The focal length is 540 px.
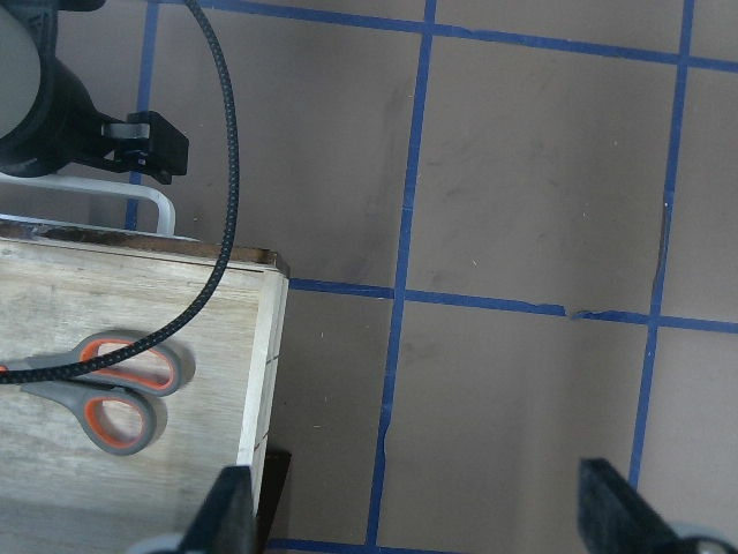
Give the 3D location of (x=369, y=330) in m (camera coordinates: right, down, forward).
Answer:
(-0.002, 0.049, 0.491)

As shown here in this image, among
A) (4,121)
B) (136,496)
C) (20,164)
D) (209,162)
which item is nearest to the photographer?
(4,121)

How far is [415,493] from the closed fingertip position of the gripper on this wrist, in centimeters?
36.7

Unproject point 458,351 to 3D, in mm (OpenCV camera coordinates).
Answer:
(80, 68, 495)

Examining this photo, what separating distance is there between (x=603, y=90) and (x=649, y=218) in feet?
0.412

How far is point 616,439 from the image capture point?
503 millimetres

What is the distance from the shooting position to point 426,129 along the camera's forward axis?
0.486 meters

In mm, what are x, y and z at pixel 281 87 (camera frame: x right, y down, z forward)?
(-80, -170, 480)

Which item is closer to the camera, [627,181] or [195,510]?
[195,510]

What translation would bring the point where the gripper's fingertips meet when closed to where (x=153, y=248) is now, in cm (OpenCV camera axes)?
(-13.9, -7.4, 15.3)

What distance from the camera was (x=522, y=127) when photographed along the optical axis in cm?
49.0

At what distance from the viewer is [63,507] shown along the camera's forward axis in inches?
14.06

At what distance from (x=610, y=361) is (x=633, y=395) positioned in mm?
39

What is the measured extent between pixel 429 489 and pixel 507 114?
0.352 metres

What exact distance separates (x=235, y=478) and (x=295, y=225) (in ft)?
1.197

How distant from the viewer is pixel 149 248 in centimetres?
31.2

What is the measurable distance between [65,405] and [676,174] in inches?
21.18

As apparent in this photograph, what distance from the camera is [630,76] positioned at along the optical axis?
492 mm

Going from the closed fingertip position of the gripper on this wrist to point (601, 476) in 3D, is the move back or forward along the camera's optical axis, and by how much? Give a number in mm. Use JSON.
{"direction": "back", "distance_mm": 28}

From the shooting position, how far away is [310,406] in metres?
0.491

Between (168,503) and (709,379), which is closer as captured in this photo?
(168,503)

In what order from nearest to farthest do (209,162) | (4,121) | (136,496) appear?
(4,121), (136,496), (209,162)

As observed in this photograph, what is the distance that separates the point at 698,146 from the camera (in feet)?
1.629

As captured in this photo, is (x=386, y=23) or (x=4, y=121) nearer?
(x=4, y=121)

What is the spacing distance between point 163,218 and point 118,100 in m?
0.196

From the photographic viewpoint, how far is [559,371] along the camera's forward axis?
499 mm

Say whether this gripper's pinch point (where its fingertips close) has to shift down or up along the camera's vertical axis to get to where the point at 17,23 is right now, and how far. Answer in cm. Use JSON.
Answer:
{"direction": "up", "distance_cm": 17.3}
